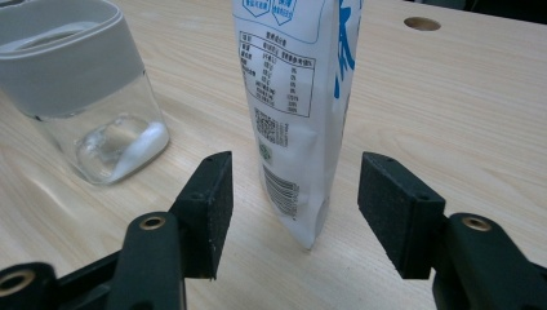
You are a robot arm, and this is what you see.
In this image, which is closer: pixel (x=146, y=218) or pixel (x=89, y=84)?
1) pixel (x=89, y=84)
2) pixel (x=146, y=218)
-> 2
Check which of pixel (x=293, y=45) and pixel (x=70, y=240) is farther from the camera.
1) pixel (x=70, y=240)
2) pixel (x=293, y=45)
-> 1
Quick sanity check: pixel (x=493, y=123) more than 10 cm out from the camera?
1) Yes
2) No
-> 1
Which one is more distant from the lens: pixel (x=280, y=63) or pixel (x=409, y=186)?
1) pixel (x=409, y=186)
2) pixel (x=280, y=63)
-> 2
Pixel (x=70, y=240) from pixel (x=293, y=45), distance?
1) 18.1 cm
2) 29.7 cm
3) 11.0 cm
-> 1
